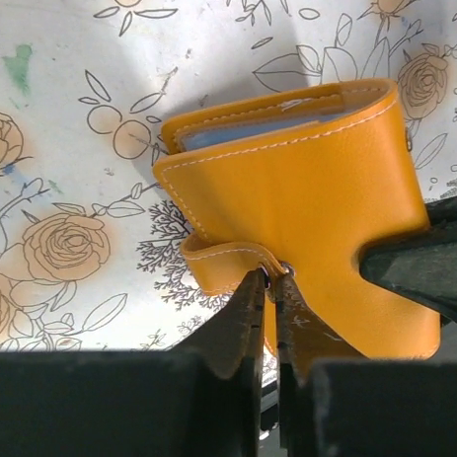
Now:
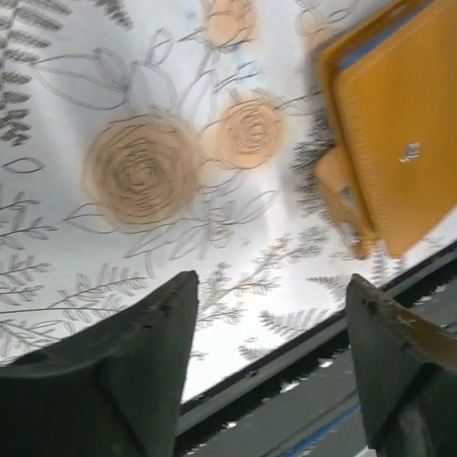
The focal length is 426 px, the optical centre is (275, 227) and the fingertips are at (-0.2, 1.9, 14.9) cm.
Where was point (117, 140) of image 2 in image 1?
out of view
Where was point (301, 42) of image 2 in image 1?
[103, 141]
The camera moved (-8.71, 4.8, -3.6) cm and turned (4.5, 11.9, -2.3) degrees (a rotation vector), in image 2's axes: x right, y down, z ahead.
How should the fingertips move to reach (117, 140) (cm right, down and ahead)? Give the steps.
Match in image 1: out of view, so can't triangulate
Depth by eye: about 13.2 cm
Right of the camera = (x - centre x) * depth / focal length = (117 - 275) * 13.2 / 426 = -4.9 cm
Down from the camera = (y - centre y) * depth / focal length = (140 - 227) * 13.2 / 426 = -2.7 cm
From the fingertips = (right, down, depth) - fingertips = (-4.9, -2.7, 13.2) - (-0.2, 1.9, 14.9) = (-4.7, -4.6, -1.7) cm
Would the fingertips close on that exact spot? no
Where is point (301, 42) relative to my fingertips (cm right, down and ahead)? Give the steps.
Match in image 1: (103, 141)
Lens distortion: small
Without the rotation = (103, 141) rotated by (-4.5, -11.9, 2.3) degrees = (-4, 158)
Parallax in x = -4 - 301 = -305 px
Pixels from centre = -4 - 275 = -279 px
Depth = (focal length * move right - pixels from centre * move ahead) / parallax = (426 * (-8.71) - (-279) * (-3.6)) / (-305) = (-3710.46 - 1004.4) / (-305) = -4714.86 / (-305) = 15.5 cm
Right of the camera = (x - centre x) * depth / focal length = (301 - 275) * 15.5 / 426 = 0.9 cm
Down from the camera = (y - centre y) * depth / focal length = (42 - 227) * 15.5 / 426 = -6.7 cm
From the fingertips = (right, down, depth) - fingertips = (0.9, -6.7, 15.5) - (-0.2, 1.9, 14.9) = (1.1, -8.6, 0.6) cm
Would the fingertips close on that exact spot? no
